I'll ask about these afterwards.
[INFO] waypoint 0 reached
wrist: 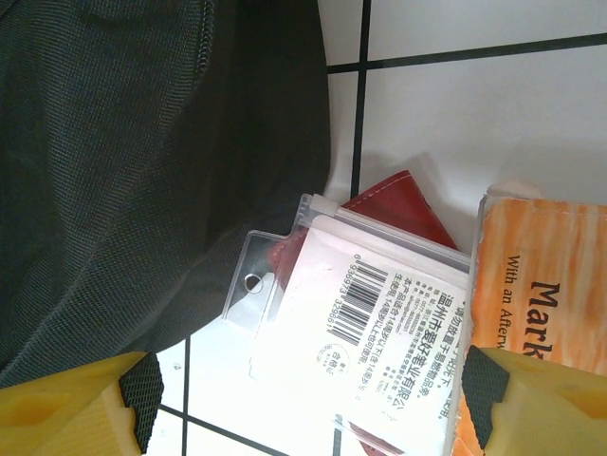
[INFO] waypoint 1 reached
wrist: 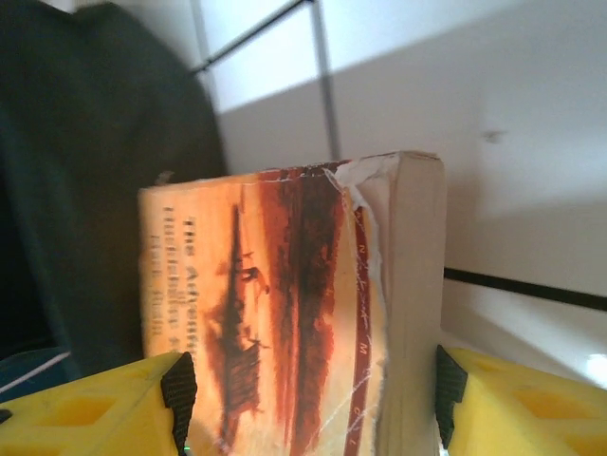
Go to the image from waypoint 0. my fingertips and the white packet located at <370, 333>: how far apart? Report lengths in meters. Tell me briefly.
It's 0.065 m.
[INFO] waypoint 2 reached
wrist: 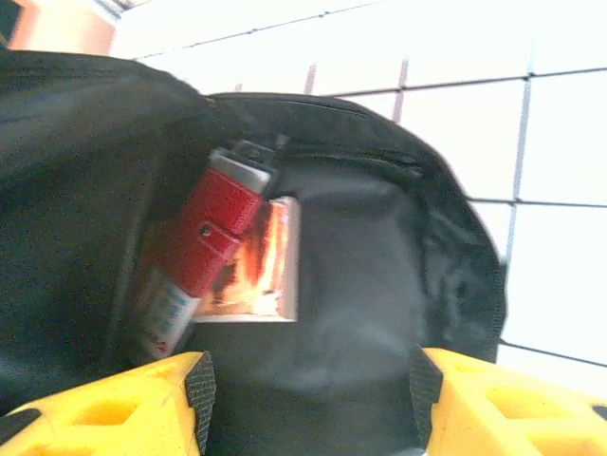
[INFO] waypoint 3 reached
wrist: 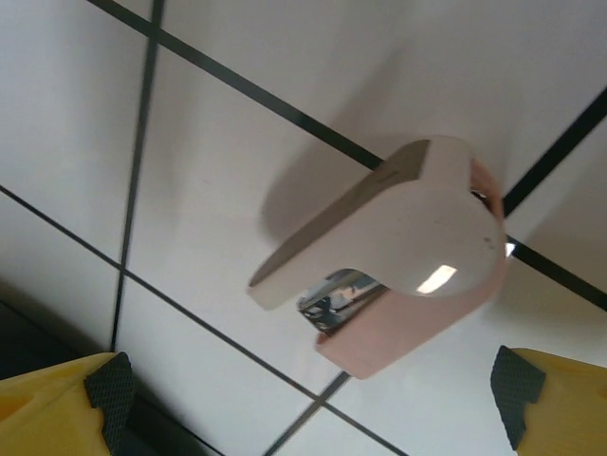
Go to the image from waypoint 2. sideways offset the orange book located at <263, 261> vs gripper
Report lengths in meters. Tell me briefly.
Looks like 0.033 m to the left.
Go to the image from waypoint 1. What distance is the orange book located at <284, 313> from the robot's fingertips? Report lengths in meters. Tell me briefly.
My estimate: 0.020 m.
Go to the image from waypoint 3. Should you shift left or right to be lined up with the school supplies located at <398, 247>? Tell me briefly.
Right, judging by the image.
